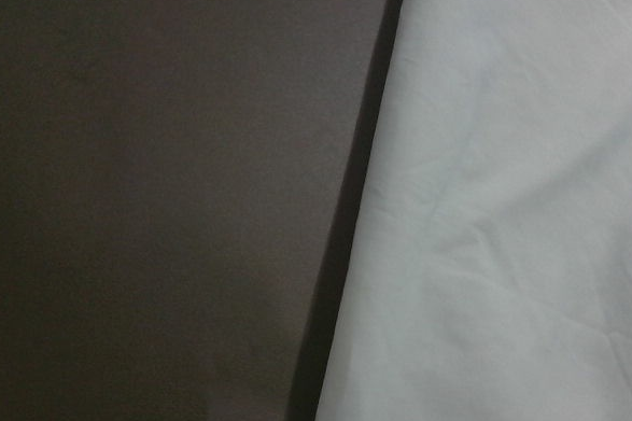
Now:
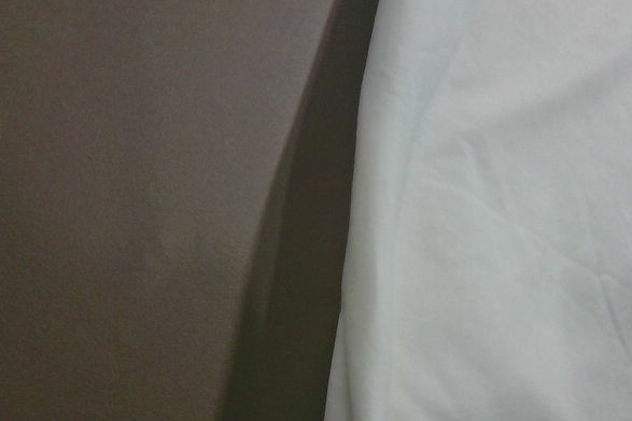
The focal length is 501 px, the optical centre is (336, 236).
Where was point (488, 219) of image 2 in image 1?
[502, 297]
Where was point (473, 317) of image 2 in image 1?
[493, 389]
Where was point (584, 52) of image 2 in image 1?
[582, 126]
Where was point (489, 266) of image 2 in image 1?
[505, 340]
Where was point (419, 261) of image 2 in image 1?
[442, 344]
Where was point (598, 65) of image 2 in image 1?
[596, 135]
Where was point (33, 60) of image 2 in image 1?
[110, 216]
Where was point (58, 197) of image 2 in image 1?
[135, 332]
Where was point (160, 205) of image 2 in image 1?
[218, 326]
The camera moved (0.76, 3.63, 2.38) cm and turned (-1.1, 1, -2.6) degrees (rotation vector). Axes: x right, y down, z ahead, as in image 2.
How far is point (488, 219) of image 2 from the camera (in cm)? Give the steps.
Match in image 1: (502, 297)
Lens distortion: small
Corrected for the turn = (502, 297) rotated by (1.1, -1, 2.6) degrees = (489, 294)
Parallax in y = 294 − 219 = 75 px
Pixels from centre = 294 − 236 = 58 px
Depth = (focal length × move down − pixels from centre × move ahead) / parallax = (501 × 3.63 − 58 × 2.38) / 75 = (1818.63 − 138.04) / 75 = 1680.59 / 75 = 22.4 cm
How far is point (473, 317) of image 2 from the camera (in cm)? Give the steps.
Match in image 1: (493, 389)
Lens distortion: small
Corrected for the turn = (493, 389) rotated by (1.1, -1, 2.6) degrees = (476, 384)
Parallax in y = 384 − 317 = 67 px
Pixels from centre = 384 − 236 = 148 px
Depth = (focal length × move down − pixels from centre × move ahead) / parallax = (501 × 3.63 − 148 × 2.38) / 67 = (1818.63 − 352.24) / 67 = 1466.39 / 67 = 21.9 cm
